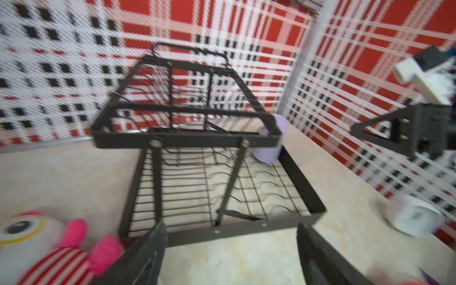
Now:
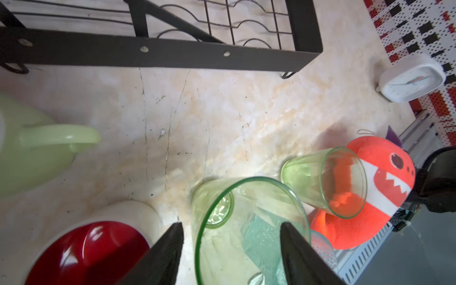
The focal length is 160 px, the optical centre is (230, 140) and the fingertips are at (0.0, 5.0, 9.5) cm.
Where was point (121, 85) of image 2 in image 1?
[193, 256]
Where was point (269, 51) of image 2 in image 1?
[291, 218]
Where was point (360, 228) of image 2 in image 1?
out of view
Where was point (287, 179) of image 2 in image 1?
out of view
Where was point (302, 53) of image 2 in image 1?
[314, 214]
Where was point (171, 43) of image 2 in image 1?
[232, 225]
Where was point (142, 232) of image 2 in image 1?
out of view
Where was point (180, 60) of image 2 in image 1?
[234, 233]
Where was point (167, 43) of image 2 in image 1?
[230, 226]
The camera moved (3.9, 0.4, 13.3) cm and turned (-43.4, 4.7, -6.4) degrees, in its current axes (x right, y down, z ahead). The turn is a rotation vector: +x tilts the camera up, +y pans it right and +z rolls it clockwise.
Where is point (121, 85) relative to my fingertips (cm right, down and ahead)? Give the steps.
In image 1: (193, 256)
Lens distortion: small
With the camera's turn undone = (193, 256) rotated by (43.4, -4.7, 6.4) degrees = (182, 115)
Shift in x = 182 − 121 = 61 px
Pixels from centre = 182 − 230 = -48 px
Depth = (focal length × move right − pixels from centre × move ahead) / shift = (160 × 3.9 − (-48) × 13.3) / 61 = (624 − (-638.4)) / 61 = 1262.4 / 61 = 20.7 cm
Right of the camera ≈ -14.1 cm
Down from the camera ≈ -6.7 cm
Offset = (right, down, depth) − fingertips = (-14.1, -6.7, 20.7) − (0.0, 5.0, 9.5) = (-14.1, -11.7, 11.2) cm
Would the fingertips close on that exact spot? no
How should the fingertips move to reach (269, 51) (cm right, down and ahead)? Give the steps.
In image 1: (291, 218)
Lens distortion: small, but non-square pixels can throw off triangulation
Depth ≈ 21.3 cm
Right of the camera ≈ 5.2 cm
Down from the camera ≈ -11.2 cm
Offset = (right, down, depth) − fingertips = (5.2, -11.2, 21.3) − (0.0, 5.0, 9.5) = (5.2, -16.2, 11.8) cm
Would the fingertips close on that exact spot? no
